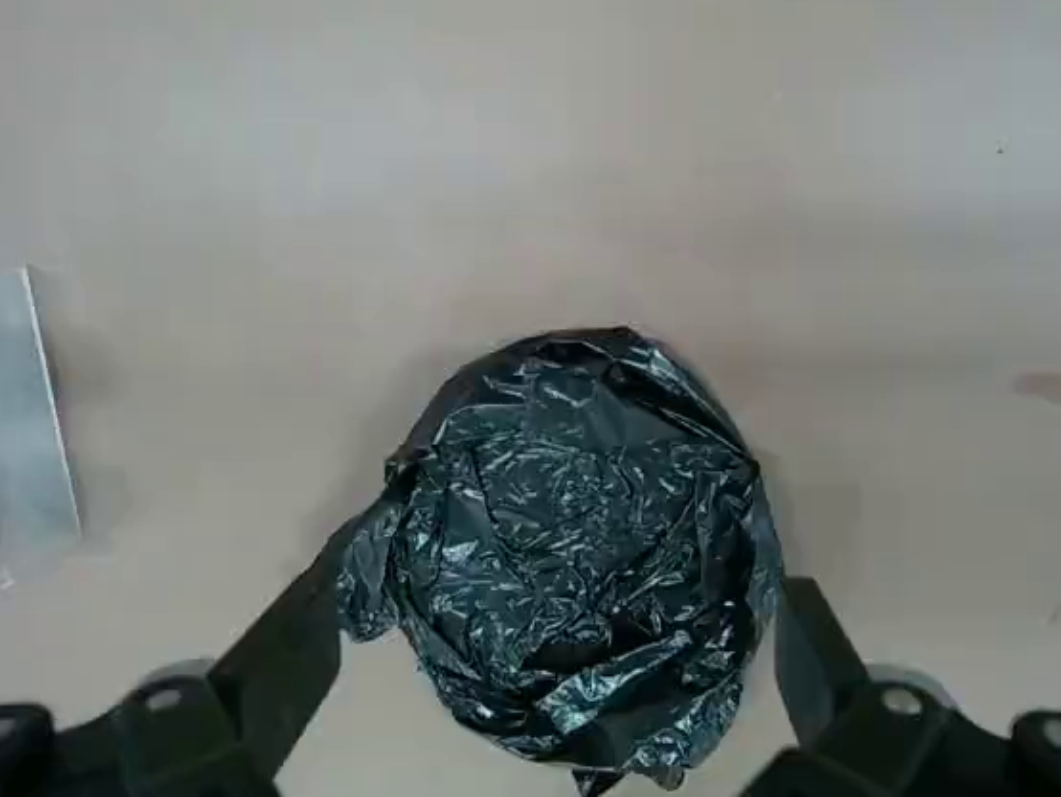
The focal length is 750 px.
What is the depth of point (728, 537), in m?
0.595
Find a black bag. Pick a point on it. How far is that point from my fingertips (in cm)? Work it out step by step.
Where the fingertips would meet: at (561, 589), depth ≈ 15.6 cm
Black bag: at (565, 543), depth ≈ 61.3 cm
Ahead = object depth − fingertip depth = 61.3 − 15.6 = 45.7 cm
Right of the fingertips ≈ -2.0 cm
Down from the fingertips ≈ 11.0 cm
Total distance = √(ahead² + right² + down²) = √(45.7² + (-2.0)² + 11.0²) = 47.0 cm
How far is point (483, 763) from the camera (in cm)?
67.2
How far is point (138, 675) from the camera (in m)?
0.656
